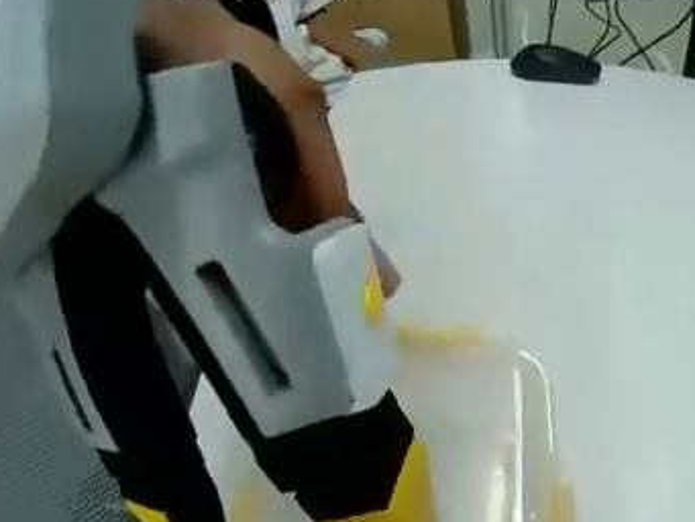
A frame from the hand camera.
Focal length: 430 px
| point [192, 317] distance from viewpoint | 0.073 metres. |
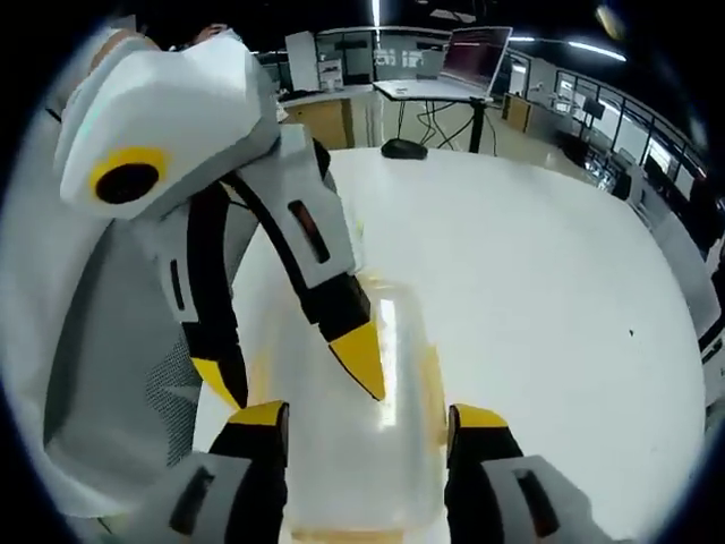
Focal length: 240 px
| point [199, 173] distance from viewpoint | 0.063 metres. |
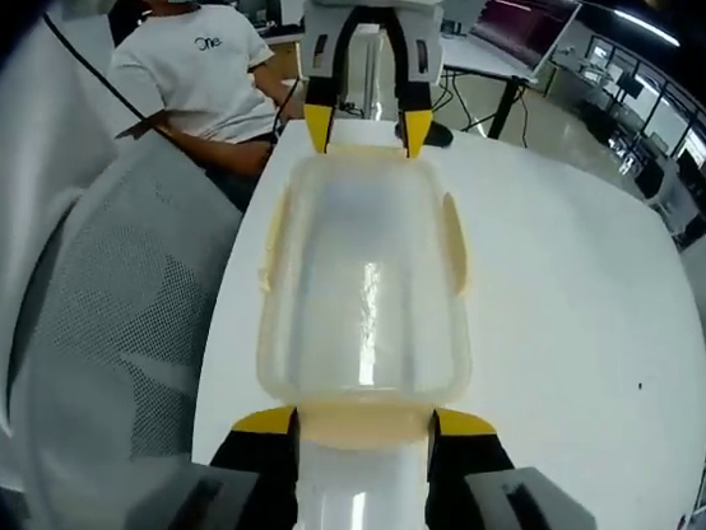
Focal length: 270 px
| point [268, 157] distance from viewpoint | 0.603 metres. |
